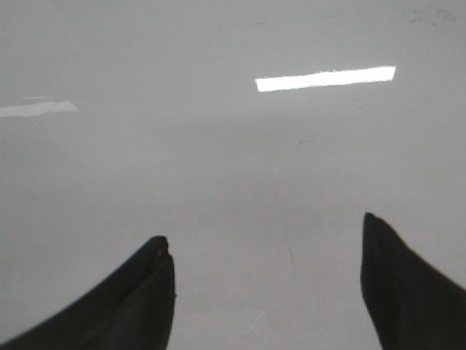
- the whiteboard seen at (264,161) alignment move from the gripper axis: left 0.1 in; down 2.4 in
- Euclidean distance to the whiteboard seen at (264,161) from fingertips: 9.3 in
